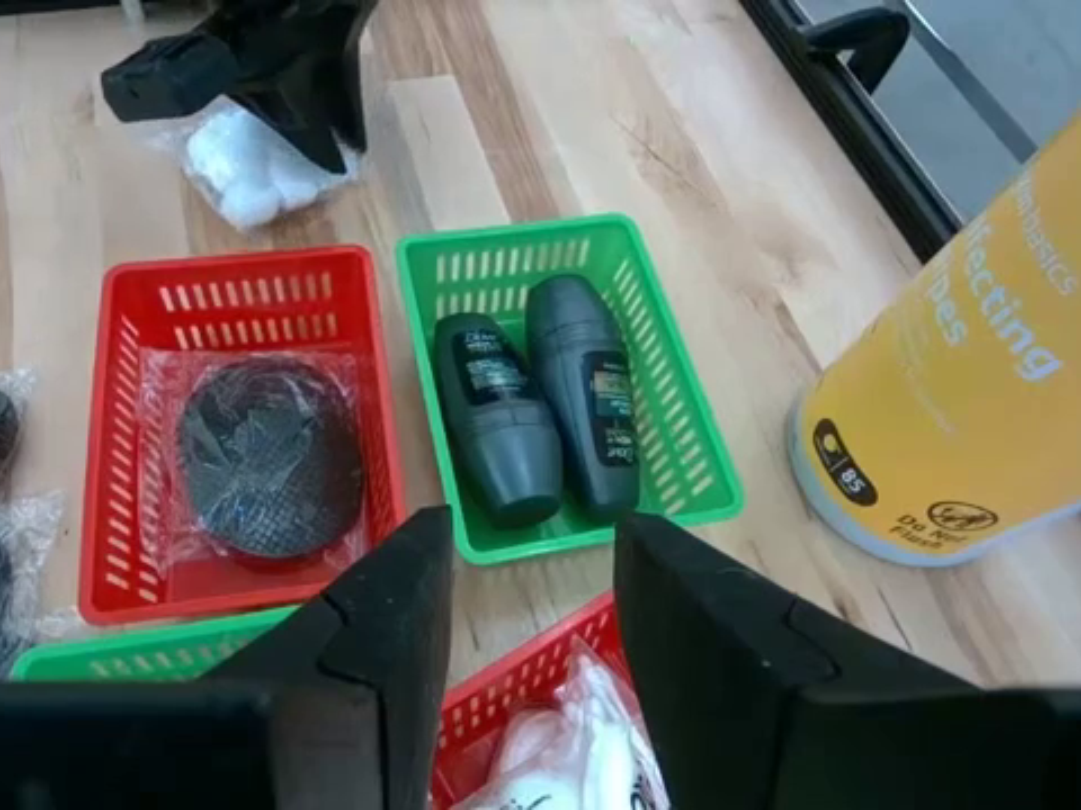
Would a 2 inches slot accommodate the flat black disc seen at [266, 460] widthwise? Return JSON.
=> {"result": false}
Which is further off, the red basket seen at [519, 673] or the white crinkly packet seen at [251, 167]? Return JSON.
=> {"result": "white crinkly packet"}
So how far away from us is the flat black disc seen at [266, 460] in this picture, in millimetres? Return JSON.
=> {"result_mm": 305}
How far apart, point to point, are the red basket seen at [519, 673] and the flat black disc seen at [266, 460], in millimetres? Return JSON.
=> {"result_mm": 135}
